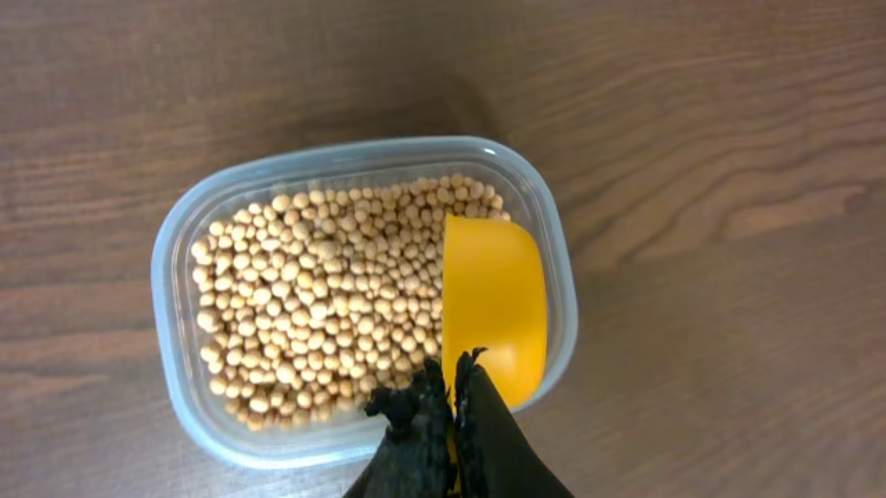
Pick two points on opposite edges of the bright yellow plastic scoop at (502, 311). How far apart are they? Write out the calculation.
Real size: about 3.0 cm
Opposite edges: (444, 311), (546, 312)
Apparent size = sqrt((546 - 444)^2 + (312 - 311)^2) = 102 px
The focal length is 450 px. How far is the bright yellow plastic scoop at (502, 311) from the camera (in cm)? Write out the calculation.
Depth = focal length * real size / apparent size = 450 * 3.0 / 102 = 13.2 cm
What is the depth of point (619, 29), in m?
0.294
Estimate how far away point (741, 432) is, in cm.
28.1
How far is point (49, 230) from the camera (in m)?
0.218
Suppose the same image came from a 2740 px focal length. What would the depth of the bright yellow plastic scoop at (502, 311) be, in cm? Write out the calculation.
Depth = focal length * real size / apparent size = 2740 * 3.0 / 102 = 80.6 cm
